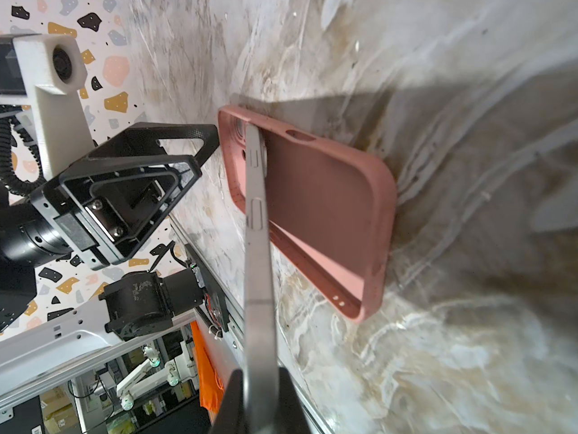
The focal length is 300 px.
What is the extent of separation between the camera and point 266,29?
0.493ft

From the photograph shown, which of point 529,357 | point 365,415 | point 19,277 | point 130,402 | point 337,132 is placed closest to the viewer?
point 529,357

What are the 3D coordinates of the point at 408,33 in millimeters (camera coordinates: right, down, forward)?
(35, -50, 91)

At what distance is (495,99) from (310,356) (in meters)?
0.189

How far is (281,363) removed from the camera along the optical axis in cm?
28.1

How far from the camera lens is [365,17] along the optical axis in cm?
10.1

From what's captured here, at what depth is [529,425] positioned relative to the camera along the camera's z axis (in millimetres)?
96

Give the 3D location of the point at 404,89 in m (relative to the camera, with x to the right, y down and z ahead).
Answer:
(0.035, -0.037, 0.098)

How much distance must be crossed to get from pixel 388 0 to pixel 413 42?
1.5 cm

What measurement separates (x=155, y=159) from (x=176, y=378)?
1.402 meters

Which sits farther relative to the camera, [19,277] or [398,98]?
[19,277]

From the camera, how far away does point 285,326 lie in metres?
0.246

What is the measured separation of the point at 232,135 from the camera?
20.6 cm

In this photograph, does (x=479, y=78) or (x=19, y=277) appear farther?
(x=19, y=277)

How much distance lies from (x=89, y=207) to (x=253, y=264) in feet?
0.502

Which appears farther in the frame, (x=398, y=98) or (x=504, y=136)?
(x=398, y=98)

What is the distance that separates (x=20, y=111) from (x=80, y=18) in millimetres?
547

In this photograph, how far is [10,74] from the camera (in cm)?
16.7

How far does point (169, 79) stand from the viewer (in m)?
0.349

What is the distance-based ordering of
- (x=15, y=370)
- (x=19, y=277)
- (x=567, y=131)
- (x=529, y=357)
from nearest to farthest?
1. (x=567, y=131)
2. (x=529, y=357)
3. (x=19, y=277)
4. (x=15, y=370)

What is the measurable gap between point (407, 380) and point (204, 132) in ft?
0.646

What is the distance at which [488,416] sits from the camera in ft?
0.353

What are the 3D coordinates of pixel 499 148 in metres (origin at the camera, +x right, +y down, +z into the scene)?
(0.052, -0.016, 0.081)
